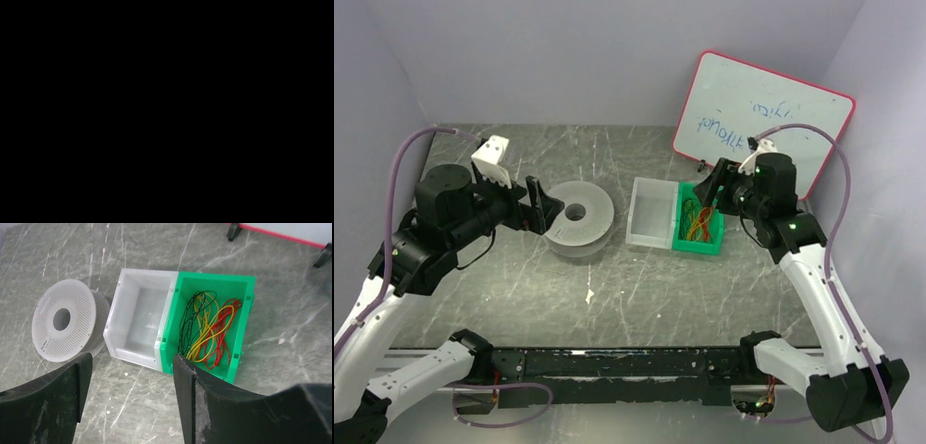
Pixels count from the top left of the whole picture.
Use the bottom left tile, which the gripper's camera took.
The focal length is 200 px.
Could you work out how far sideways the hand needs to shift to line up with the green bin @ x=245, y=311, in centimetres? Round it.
16 right
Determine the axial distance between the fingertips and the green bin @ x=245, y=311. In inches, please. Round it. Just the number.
5
